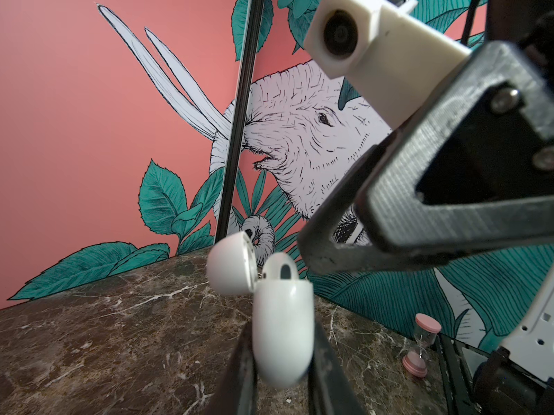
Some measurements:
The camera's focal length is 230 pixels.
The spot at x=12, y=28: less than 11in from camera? No.
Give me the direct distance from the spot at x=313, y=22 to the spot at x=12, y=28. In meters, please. I get 0.551m.
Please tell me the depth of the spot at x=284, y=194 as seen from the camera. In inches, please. Depth: 31.3in.
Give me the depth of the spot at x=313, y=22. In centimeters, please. The camera is 12.4cm from the spot at x=313, y=22.
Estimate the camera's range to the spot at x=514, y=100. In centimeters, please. 7.1cm, roughly.
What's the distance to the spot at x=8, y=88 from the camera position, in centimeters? It's 39.2cm away.
